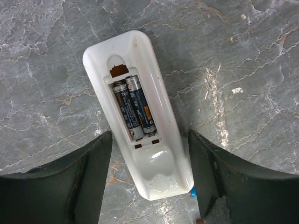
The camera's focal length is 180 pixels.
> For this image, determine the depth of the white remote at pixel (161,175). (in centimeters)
approx. 14.3 centimeters
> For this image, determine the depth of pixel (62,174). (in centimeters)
approx. 6.9 centimeters
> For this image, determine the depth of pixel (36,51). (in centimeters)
approx. 14.1 centimeters
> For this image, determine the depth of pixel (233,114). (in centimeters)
approx. 14.5 centimeters
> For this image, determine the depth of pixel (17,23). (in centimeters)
approx. 13.6 centimeters
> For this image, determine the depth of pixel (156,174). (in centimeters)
approx. 14.4 centimeters
